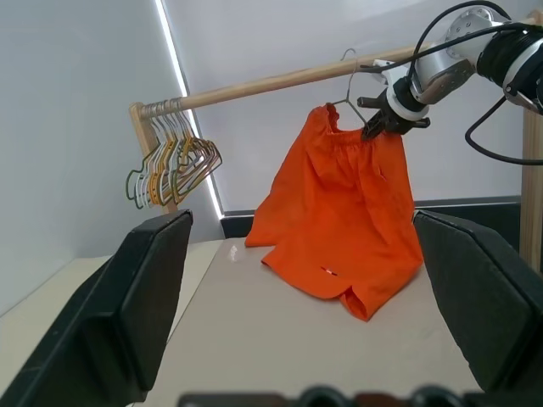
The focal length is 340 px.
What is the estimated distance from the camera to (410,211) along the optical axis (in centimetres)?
54.4

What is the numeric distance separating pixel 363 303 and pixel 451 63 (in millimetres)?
317

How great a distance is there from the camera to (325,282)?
513 millimetres

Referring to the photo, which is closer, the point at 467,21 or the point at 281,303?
the point at 467,21

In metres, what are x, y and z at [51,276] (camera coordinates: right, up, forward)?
(-0.480, -0.157, 0.723)

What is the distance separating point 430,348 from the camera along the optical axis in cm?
36.2

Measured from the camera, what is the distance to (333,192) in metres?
0.66

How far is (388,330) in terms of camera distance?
40.2 cm

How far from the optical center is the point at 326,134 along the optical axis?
0.62 meters

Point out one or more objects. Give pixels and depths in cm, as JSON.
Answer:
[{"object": "wooden rail", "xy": [280, 82], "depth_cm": 68.8}]

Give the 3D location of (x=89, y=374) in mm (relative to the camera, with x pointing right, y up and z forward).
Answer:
(-33, -31, 61)

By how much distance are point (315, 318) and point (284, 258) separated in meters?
0.17

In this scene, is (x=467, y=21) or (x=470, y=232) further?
(x=467, y=21)

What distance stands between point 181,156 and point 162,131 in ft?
0.28

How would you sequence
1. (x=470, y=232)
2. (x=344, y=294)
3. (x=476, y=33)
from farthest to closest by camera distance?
(x=344, y=294) → (x=476, y=33) → (x=470, y=232)

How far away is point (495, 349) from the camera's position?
0.223 feet

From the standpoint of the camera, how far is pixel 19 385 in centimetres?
5.1

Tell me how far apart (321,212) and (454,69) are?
345 mm
